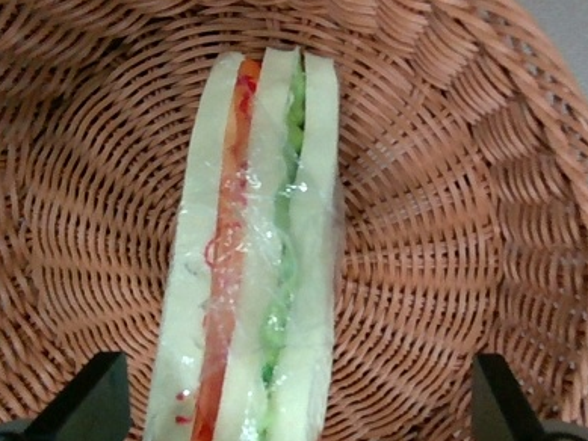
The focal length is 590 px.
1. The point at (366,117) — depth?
about 23.2 cm
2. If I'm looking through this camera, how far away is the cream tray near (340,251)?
not found
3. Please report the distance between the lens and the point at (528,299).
about 23.4 cm
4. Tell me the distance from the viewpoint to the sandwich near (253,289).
about 17.5 cm
